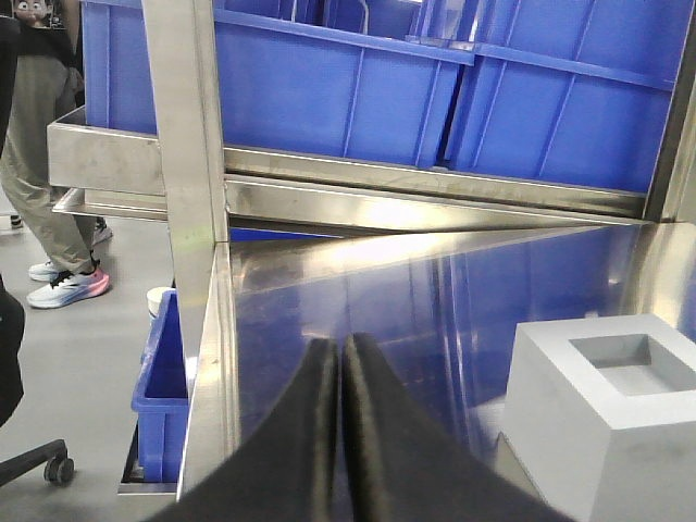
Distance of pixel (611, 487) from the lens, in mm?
249 mm
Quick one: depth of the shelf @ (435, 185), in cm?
69.0 cm
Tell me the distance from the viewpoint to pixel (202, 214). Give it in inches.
23.6 in
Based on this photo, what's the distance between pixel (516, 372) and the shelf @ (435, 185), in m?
0.397 m
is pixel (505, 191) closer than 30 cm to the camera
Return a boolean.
false
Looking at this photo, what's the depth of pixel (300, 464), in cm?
7.1 cm
